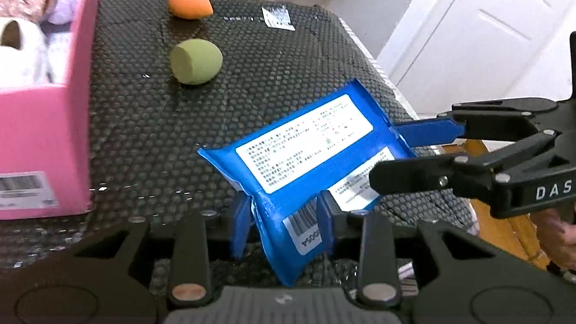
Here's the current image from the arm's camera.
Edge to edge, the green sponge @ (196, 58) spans 0.046 metres.
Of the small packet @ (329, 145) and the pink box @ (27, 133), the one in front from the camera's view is the pink box.
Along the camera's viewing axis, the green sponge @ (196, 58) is 0.260 metres out.
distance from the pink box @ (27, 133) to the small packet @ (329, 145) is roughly 0.160 metres
